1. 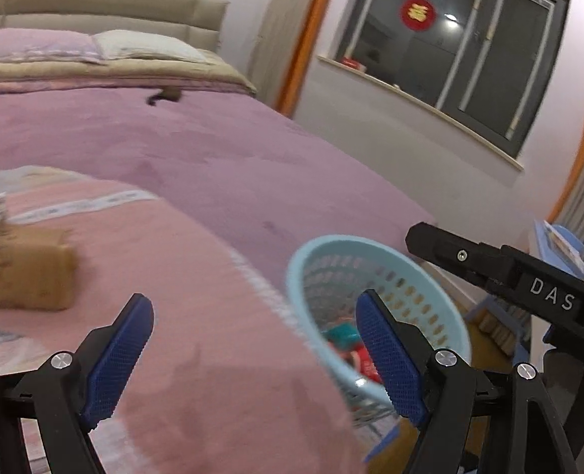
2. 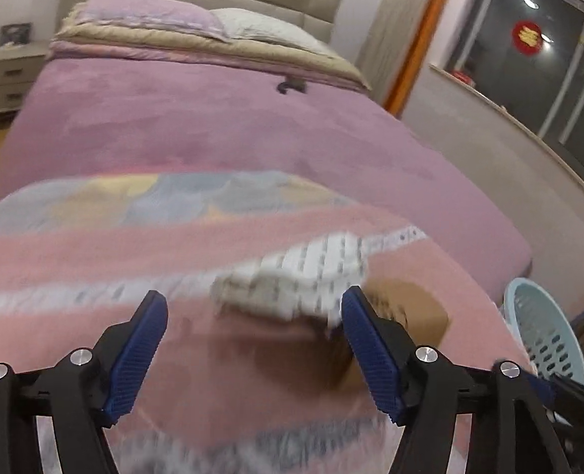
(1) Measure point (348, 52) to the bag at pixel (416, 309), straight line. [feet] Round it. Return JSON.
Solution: {"estimate_ft": 9}
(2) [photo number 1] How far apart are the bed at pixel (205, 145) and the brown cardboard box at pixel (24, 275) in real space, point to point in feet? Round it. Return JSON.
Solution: {"estimate_ft": 3}
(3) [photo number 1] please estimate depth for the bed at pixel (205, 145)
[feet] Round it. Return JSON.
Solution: {"estimate_ft": 3}
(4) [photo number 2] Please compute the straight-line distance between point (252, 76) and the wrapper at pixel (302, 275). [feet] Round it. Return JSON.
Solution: {"estimate_ft": 4}
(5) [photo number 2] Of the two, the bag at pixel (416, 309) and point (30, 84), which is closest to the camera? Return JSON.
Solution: {"estimate": "bag at pixel (416, 309)"}
